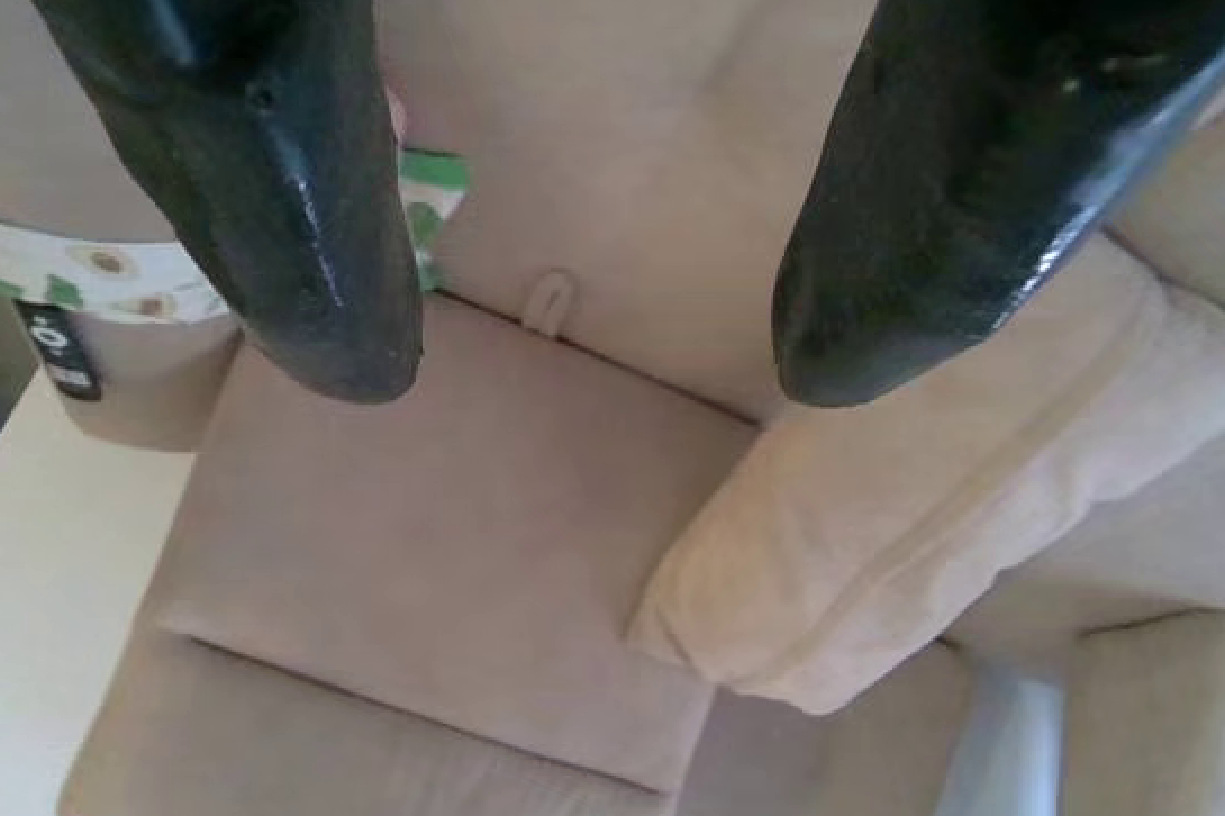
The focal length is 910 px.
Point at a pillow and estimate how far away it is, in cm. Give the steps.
Location: (922, 500)
Endpoints: (670, 661), (1186, 293)
Size in pixels = √((1186 − 670)² + (661 − 293)²) = 634 px
Real size ≈ 53.3 cm
Depth = focal length × real size / size in pixels = 910 × 53.3 / 634 = 76.5 cm
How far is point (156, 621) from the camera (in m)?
0.881
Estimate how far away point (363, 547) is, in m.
0.895
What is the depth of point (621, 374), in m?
0.962
